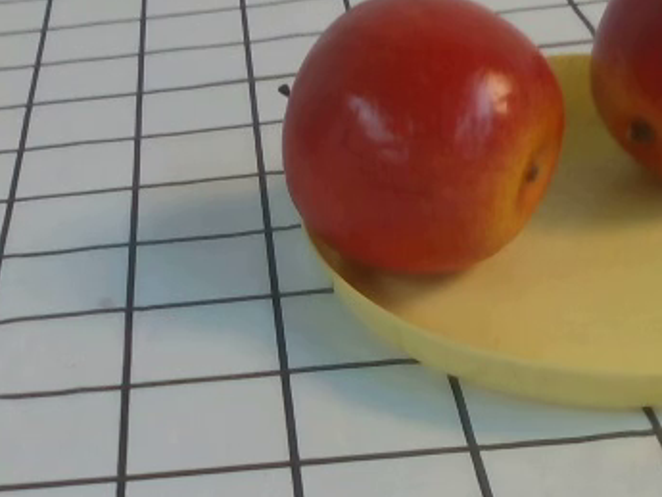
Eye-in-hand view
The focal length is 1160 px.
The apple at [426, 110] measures 8 cm across.
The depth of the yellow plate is 35 cm.
